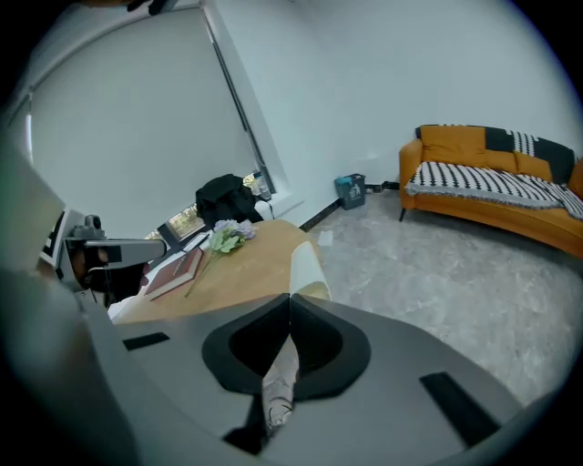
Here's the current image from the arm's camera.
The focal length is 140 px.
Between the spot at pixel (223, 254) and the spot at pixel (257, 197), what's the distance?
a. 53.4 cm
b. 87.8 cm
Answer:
a
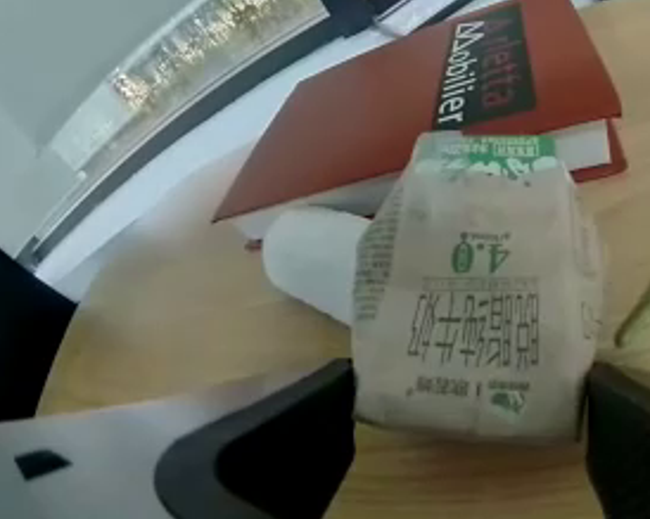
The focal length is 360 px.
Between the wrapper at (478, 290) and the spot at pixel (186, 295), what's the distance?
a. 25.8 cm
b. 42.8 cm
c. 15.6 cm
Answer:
a
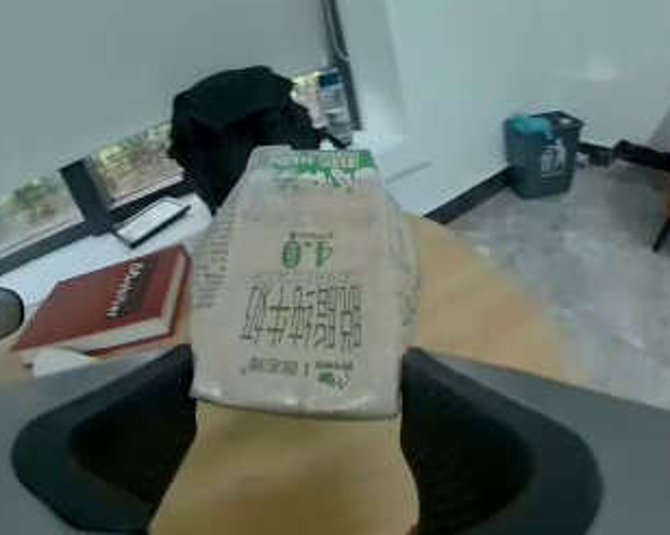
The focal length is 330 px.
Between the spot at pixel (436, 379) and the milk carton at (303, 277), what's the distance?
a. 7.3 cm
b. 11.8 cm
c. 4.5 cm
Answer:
c
